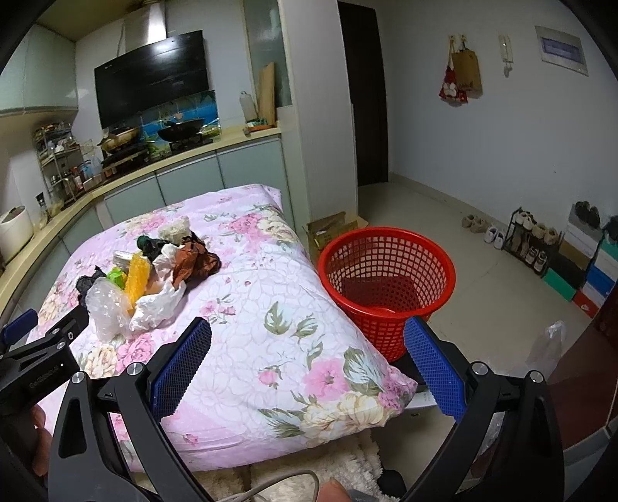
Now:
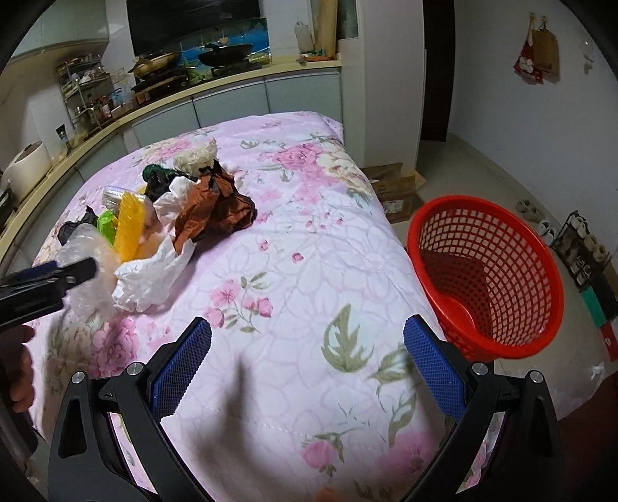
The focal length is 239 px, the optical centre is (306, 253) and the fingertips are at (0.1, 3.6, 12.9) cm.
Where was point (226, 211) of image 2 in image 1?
[202, 263]
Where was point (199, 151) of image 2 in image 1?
[177, 226]
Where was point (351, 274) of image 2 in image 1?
[277, 287]
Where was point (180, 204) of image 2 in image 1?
[170, 263]
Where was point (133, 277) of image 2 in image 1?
[149, 304]
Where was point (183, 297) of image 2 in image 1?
[182, 314]
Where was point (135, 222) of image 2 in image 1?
[143, 273]
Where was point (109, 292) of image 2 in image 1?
[126, 319]
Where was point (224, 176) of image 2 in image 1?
[199, 242]
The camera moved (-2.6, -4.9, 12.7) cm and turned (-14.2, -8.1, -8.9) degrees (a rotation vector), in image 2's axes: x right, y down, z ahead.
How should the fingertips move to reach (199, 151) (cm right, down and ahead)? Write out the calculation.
In image 1: (177, 226)
Lens distortion: too large to triangulate
Depth by eye ≈ 26.4 cm
Right of the camera ≈ -13.8 cm
Down from the camera ≈ -13.1 cm
From the fingertips = (right, down, depth) − fingertips = (-13.8, -13.1, 26.4) − (0.1, 3.6, 12.9) = (-13.9, -16.7, 13.5) cm
Between the fingers? no
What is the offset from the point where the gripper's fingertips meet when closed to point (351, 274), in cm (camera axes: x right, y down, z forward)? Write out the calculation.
In image 1: (277, 287)
Lens distortion: small
Without the rotation = (277, 287) rotated by (14.2, 8.1, 8.9) degrees = (311, 225)
Shift in y = 225 − 274 = -49 px
Pixels from centre = 225 − 253 = -28 px
Depth = (focal length × move down − pixels from centre × move ahead) ÷ shift = (239 × (-4.9) − (-28) × 12.7) ÷ (-49) = (-1171.1 − (-355.6)) ÷ (-49) = -815.5 ÷ (-49) = 16.6 cm
Right of the camera = (x − centre x) × depth ÷ focal length = (351 − 306) × 16.6 ÷ 239 = 3.1 cm
Down from the camera = (y − centre y) × depth ÷ focal length = (274 − 253) × 16.6 ÷ 239 = 1.5 cm
From the fingertips = (right, down, depth) − fingertips = (3.1, 1.5, 16.6) − (0.1, 3.6, 12.9) = (3.0, -2.1, 3.7) cm
Between the fingers? no
